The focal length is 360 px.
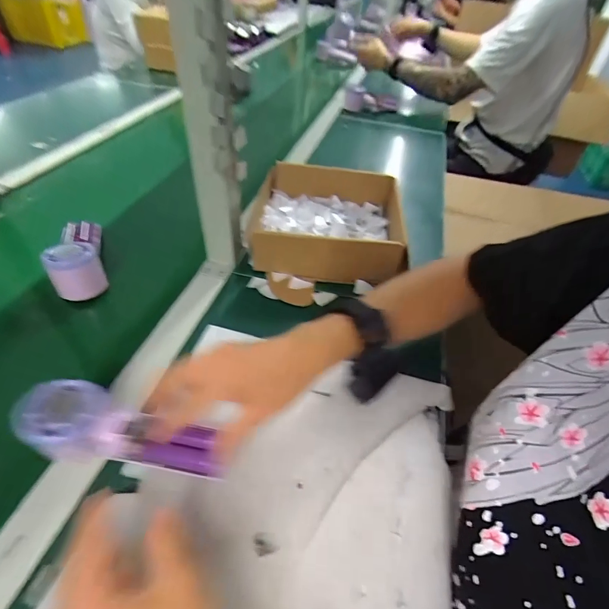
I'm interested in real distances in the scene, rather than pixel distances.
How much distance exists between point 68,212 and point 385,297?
616mm

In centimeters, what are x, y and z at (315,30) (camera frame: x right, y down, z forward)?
(6.4, -151.2, 205.3)

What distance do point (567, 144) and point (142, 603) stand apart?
1.753 metres

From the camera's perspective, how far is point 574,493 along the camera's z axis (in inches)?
8.00

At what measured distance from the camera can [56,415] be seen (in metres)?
0.294

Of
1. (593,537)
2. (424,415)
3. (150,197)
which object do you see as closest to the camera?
(593,537)

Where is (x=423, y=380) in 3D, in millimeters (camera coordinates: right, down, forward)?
(131, 84, 394)

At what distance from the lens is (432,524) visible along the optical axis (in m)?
0.288

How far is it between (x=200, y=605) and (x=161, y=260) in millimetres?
572

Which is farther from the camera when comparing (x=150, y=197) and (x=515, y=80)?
(x=515, y=80)

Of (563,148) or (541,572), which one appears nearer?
(541,572)

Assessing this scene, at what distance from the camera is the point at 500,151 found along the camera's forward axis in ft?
3.670

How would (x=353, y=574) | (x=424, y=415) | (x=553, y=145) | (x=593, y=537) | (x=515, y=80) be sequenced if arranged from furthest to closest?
(x=553, y=145)
(x=515, y=80)
(x=424, y=415)
(x=353, y=574)
(x=593, y=537)

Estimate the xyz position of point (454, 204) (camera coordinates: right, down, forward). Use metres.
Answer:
(0.344, -0.226, 0.830)

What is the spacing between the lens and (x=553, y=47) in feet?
3.284

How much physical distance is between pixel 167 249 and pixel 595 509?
65.6 centimetres

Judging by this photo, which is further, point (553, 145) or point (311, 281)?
point (553, 145)

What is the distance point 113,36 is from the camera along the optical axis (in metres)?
1.428

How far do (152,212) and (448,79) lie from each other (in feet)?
2.938

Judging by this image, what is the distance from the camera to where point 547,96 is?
108.2 cm

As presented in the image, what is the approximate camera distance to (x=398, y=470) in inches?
12.25

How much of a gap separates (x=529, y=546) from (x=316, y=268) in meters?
0.368

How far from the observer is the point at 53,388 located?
0.306 meters
